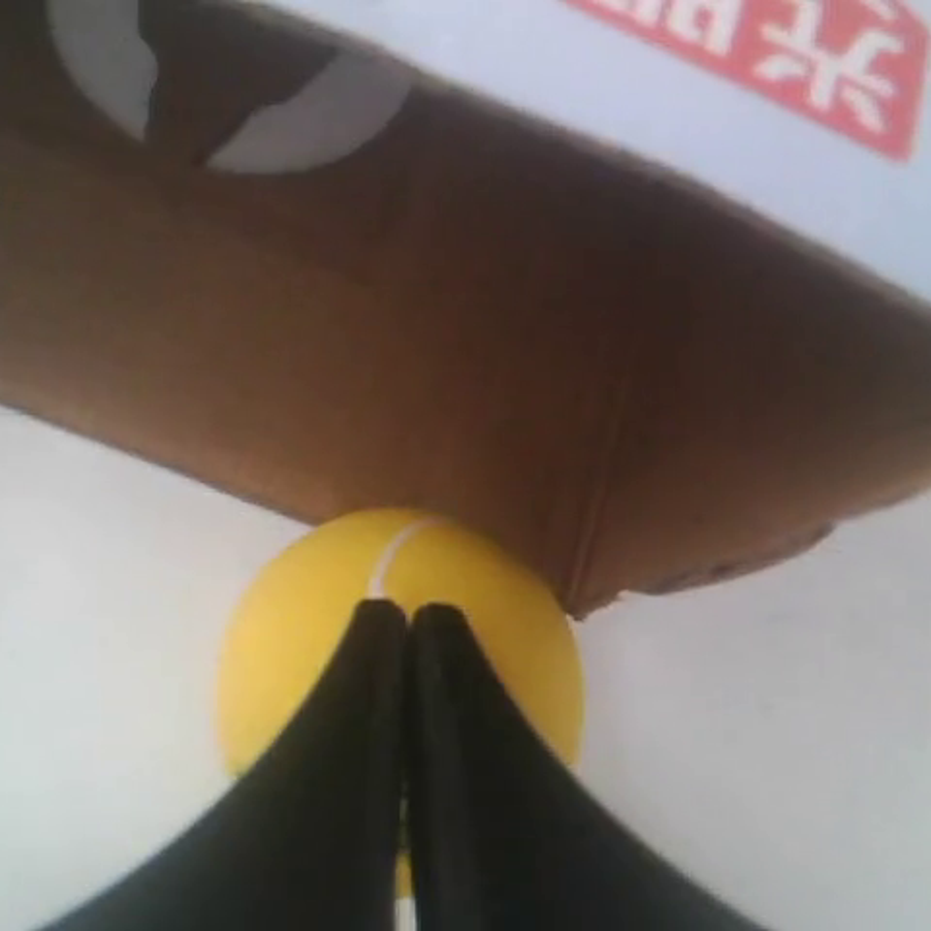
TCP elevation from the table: 62 millimeters
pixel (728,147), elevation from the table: 133 millimeters
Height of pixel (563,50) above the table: 133 millimeters
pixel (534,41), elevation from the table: 133 millimeters
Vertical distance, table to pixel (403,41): 133 millimeters
